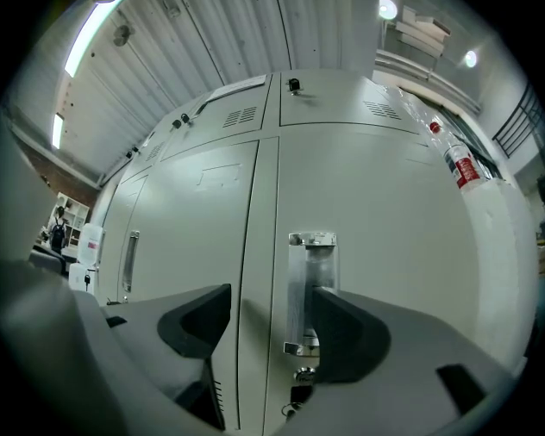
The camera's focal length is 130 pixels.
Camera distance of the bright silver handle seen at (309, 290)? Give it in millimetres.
101 mm
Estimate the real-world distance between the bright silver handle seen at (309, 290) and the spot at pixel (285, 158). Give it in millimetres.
153 mm
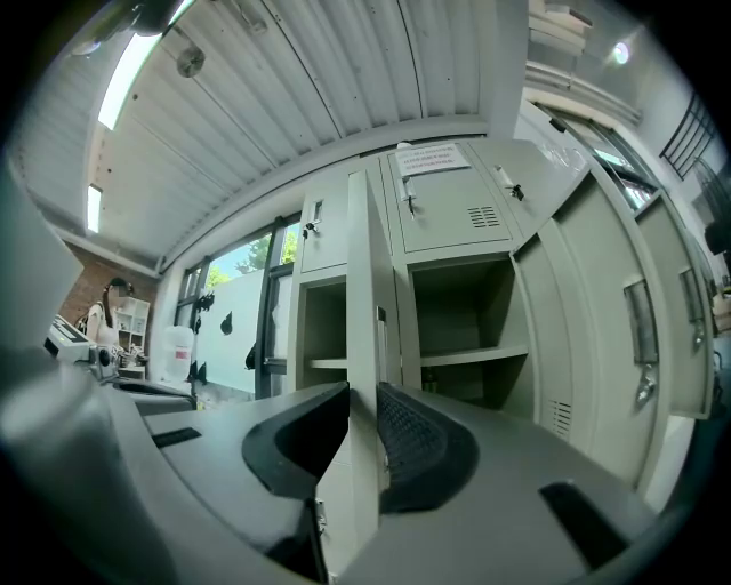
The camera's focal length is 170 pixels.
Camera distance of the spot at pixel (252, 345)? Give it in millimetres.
1409 mm
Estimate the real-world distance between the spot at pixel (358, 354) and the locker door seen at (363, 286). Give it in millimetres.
47 mm
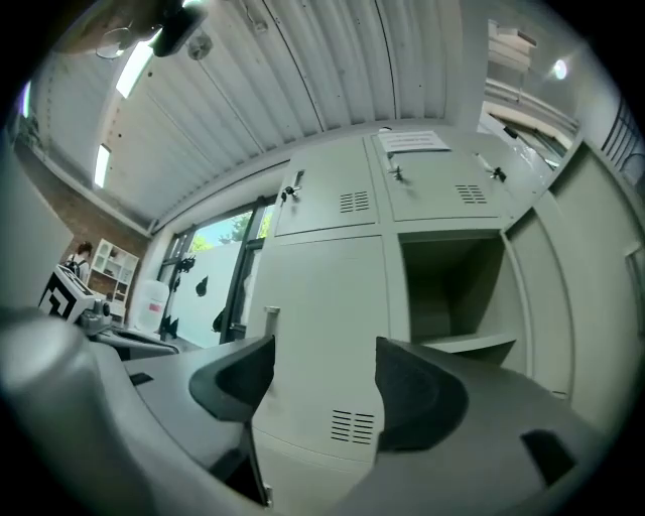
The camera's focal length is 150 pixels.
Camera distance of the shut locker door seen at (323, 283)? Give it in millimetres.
288 mm
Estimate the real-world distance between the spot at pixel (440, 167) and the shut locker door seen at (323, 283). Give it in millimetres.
436 mm
